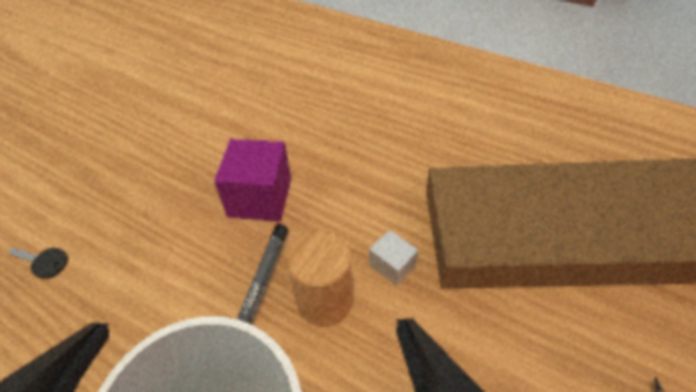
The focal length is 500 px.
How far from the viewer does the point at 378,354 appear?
306 mm

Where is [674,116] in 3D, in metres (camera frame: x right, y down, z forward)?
(0.265, -0.065, 0.427)

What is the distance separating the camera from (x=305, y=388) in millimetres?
293

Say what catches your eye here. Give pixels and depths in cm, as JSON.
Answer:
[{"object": "cube", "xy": [254, 179], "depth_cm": 34.1}, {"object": "box", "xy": [585, 226], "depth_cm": 32.6}, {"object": "pencil", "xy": [262, 275], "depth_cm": 33.0}, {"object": "block", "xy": [392, 256], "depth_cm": 32.5}, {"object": "key", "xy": [43, 260], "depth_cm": 34.8}, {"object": "cylinder", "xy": [321, 277], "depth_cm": 27.9}]

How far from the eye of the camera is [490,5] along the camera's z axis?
5.502 ft

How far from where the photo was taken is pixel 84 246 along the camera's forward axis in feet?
1.180

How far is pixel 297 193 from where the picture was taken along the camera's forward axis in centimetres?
38.6

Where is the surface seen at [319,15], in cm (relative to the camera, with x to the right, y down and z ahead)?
(-3.2, -19.7, 54.5)

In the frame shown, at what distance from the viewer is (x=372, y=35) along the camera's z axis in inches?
20.34

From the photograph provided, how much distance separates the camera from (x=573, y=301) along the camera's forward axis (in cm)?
32.5

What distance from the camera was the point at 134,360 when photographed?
0.190 meters
